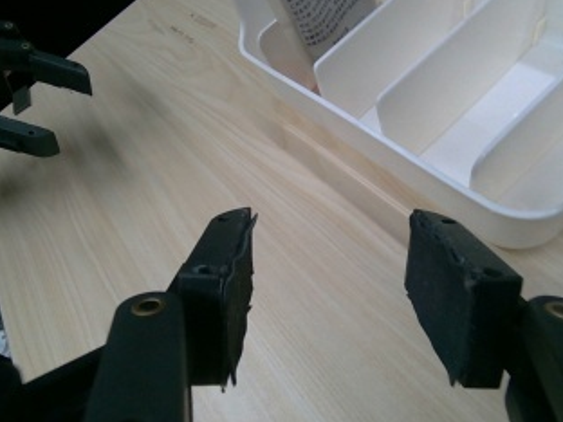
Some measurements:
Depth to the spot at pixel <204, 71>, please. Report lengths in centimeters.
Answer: Around 35.6 cm.
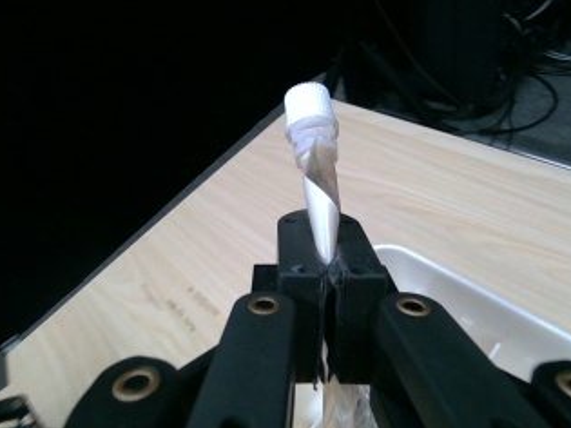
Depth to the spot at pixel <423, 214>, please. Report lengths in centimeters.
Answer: Around 38.7 cm.
